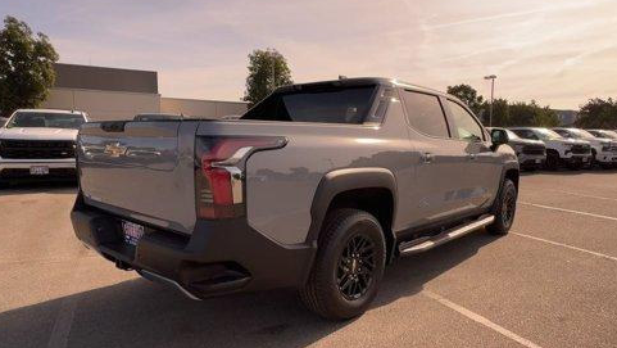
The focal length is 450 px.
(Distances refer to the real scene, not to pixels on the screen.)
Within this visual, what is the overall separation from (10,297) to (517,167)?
616cm

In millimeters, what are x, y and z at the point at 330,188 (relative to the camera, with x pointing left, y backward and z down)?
(-150, -3019, 96)

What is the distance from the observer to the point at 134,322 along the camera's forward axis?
3.47 metres

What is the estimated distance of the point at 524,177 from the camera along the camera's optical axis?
1434 cm

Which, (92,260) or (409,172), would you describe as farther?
(92,260)

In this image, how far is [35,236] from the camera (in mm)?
6049

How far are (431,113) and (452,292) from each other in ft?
5.75

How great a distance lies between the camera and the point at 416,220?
4.02 meters

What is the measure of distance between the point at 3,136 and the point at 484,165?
9.00 metres

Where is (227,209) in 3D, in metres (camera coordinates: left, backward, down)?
(0.45, -2.56, 0.20)

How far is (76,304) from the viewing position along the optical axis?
3851mm

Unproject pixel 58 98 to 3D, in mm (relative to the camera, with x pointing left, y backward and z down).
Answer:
(22342, -42395, -6734)

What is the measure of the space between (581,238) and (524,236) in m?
0.81

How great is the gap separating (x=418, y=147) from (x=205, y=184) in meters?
2.13

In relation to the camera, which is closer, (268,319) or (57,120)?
(268,319)

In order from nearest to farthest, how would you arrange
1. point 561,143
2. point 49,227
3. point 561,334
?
point 561,334, point 49,227, point 561,143

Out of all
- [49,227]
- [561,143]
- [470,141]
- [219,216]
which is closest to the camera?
[219,216]

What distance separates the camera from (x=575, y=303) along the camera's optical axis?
3.70m

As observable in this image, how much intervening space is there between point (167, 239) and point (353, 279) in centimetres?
142

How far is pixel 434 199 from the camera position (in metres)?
4.23

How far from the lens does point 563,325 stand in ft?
10.8

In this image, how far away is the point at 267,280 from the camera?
2812 mm

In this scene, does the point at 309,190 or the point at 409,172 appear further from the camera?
the point at 409,172
